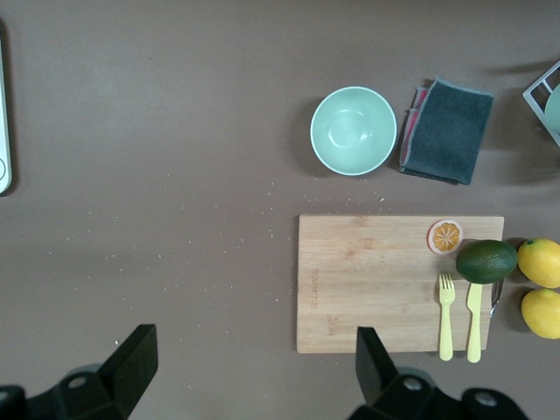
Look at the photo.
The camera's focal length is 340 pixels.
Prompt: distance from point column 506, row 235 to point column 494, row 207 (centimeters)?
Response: Close to 5.3 cm.

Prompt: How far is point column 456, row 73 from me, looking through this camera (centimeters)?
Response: Its depth is about 50.4 cm.

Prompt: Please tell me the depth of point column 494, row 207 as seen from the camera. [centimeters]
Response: Depth: 54.5 cm.

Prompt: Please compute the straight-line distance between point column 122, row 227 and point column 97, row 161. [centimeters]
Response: roughly 10.7 cm

